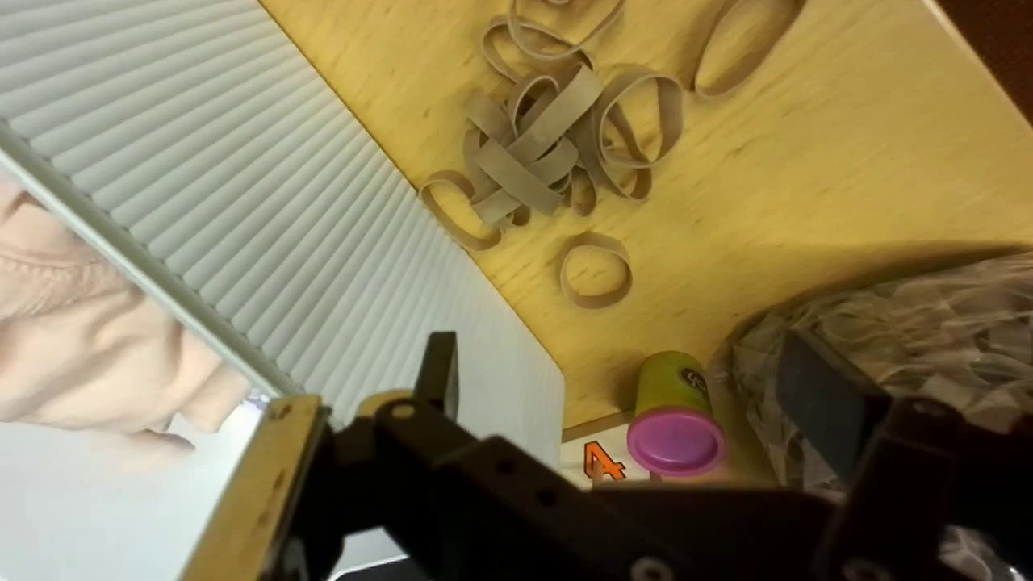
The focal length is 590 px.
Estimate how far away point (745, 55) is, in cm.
24.7
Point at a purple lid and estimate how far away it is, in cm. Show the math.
Location: (676, 440)
Opposite edges: (627, 441), (724, 441)
Apparent size = 724 - 627 = 97 px
True size ≈ 5.1 cm
Depth = focal length × true size / apparent size = 590 × 5.1 / 97 = 31.0 cm
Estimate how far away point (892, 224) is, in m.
0.280
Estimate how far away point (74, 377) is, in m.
0.212
